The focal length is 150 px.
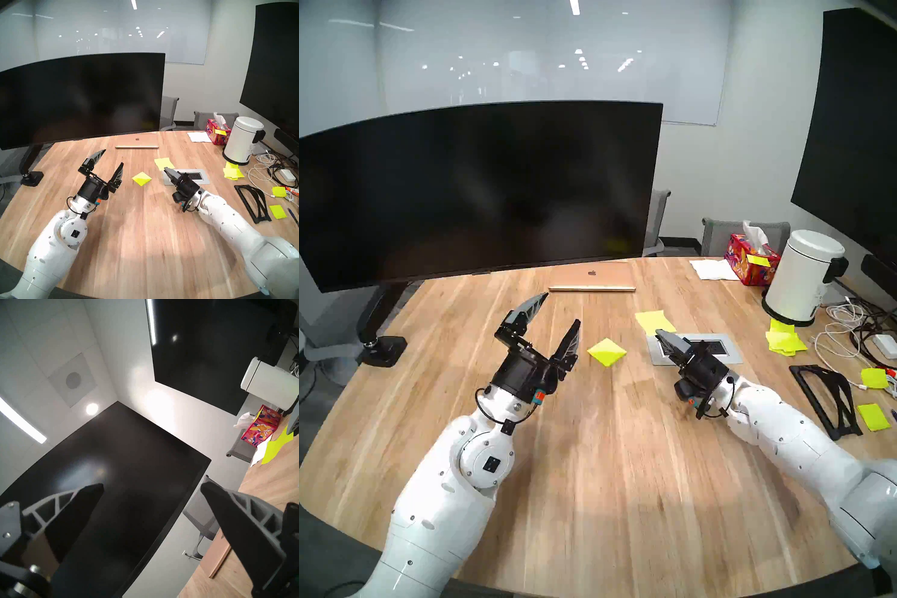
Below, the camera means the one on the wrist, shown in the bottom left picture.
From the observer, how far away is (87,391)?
2.25 metres

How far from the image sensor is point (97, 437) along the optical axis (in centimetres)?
41.1

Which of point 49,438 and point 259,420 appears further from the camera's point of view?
point 49,438

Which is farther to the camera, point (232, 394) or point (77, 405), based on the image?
point (77, 405)

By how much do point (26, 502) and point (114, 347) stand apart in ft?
6.94

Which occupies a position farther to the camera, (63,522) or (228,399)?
(228,399)

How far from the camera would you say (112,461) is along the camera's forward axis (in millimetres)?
375

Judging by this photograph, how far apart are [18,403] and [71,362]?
2.809 ft

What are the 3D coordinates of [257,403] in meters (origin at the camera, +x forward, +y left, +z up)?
(1.189, -0.978, 0.405)

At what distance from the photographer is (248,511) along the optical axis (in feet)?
0.22

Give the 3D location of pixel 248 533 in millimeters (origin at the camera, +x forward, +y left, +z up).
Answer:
(60, -47, -40)

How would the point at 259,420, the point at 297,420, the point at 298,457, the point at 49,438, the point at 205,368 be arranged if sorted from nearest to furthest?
the point at 297,420
the point at 298,457
the point at 259,420
the point at 205,368
the point at 49,438

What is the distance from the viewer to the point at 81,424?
2.50m

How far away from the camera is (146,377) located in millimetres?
1889

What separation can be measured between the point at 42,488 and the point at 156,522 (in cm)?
27.9

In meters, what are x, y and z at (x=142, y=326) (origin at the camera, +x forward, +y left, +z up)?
(1.330, 0.080, 1.236)

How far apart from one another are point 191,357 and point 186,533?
2.35 metres

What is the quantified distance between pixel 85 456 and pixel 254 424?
84.5 cm

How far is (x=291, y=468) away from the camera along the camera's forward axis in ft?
1.16

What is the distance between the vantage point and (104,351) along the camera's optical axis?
202.2 cm

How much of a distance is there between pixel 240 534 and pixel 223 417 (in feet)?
5.64

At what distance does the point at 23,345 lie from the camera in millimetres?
1189

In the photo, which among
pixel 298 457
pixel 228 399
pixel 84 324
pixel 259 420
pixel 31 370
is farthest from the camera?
pixel 84 324
